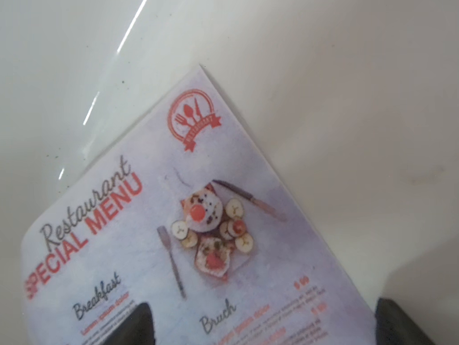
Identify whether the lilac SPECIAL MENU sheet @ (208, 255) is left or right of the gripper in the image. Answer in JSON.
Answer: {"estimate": "left"}
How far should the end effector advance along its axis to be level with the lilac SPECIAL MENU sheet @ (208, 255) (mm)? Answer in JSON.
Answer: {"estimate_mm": 21}
